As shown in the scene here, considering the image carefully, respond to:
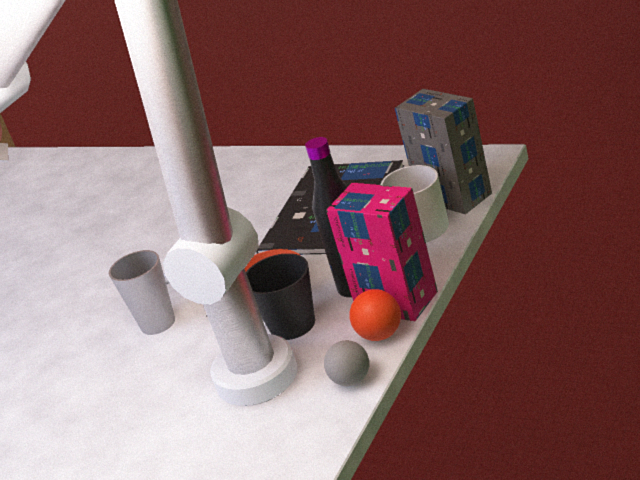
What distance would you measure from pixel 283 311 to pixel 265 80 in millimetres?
3370

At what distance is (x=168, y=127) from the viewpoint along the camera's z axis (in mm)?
1209

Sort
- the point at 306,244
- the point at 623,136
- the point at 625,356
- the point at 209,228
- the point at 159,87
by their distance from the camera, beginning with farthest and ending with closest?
1. the point at 623,136
2. the point at 625,356
3. the point at 306,244
4. the point at 209,228
5. the point at 159,87

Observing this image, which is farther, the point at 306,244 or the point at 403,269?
the point at 306,244

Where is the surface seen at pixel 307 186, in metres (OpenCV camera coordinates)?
(-0.021, -0.088, 1.827)

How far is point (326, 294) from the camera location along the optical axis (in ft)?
5.14

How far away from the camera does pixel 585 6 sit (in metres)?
4.53

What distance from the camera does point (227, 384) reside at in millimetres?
1394

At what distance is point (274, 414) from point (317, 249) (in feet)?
1.16

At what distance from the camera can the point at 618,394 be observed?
8.549 feet

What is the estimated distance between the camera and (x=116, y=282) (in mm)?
1543

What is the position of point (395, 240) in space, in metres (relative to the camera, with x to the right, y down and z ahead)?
(0.095, 0.001, 1.397)

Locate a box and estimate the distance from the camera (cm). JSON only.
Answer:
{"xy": [383, 245], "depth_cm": 140.9}

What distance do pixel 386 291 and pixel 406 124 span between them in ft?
0.99

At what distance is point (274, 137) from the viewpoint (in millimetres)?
4247

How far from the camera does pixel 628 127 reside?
142.82 inches

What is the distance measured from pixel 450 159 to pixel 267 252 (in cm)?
30.2

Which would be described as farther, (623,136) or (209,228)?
(623,136)
